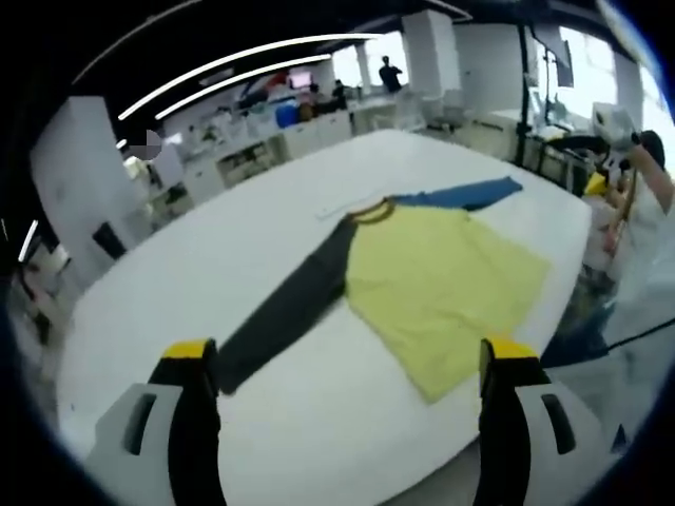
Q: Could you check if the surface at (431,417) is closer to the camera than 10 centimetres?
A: no
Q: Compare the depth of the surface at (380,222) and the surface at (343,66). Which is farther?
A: the surface at (343,66)
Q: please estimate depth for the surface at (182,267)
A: 55.3 centimetres
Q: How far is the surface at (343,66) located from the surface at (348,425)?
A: 753.3 centimetres
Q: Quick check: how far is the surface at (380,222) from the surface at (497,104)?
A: 500.1 centimetres
